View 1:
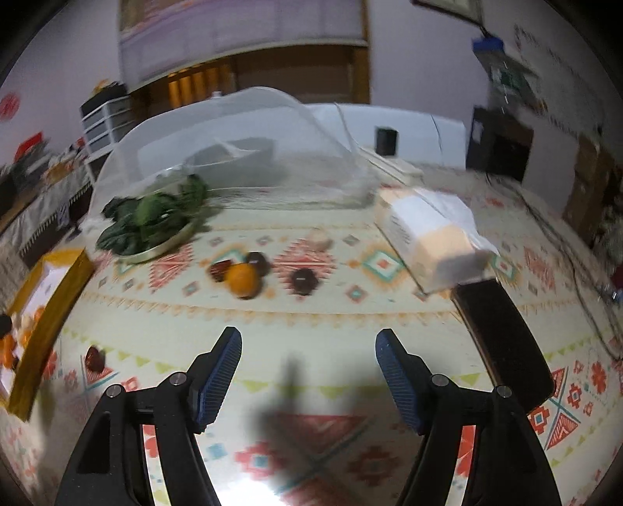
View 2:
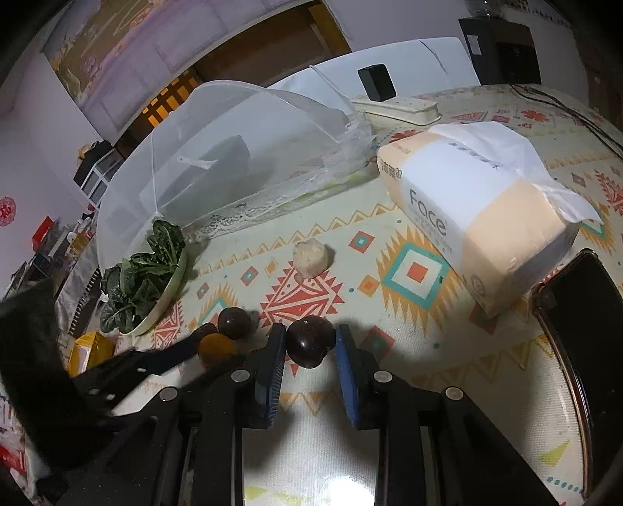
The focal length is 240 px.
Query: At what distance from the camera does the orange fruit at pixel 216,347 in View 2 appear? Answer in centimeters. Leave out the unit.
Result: 15.7
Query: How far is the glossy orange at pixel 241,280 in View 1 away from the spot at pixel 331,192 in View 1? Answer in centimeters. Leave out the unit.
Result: 20.0
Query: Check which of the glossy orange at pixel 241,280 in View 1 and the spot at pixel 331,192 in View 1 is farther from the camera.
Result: spot at pixel 331,192 in View 1
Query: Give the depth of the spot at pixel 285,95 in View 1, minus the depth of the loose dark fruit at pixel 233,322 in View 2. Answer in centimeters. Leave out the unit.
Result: 16.3
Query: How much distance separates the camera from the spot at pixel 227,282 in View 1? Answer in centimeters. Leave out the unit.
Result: 22.8
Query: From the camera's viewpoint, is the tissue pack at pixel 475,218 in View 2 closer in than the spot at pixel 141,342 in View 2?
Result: yes
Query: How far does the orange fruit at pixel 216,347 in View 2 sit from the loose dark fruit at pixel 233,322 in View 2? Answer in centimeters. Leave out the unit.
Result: 2.7
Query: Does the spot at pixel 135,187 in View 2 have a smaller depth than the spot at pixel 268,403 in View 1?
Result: no
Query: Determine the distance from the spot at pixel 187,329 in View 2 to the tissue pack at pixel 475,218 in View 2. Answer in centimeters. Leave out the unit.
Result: 26.9
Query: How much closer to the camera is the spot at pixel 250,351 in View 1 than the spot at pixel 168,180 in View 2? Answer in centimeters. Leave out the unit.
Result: 10.1
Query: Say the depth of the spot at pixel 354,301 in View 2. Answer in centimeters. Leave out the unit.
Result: 16.3
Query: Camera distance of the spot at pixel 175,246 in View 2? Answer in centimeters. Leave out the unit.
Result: 28.3
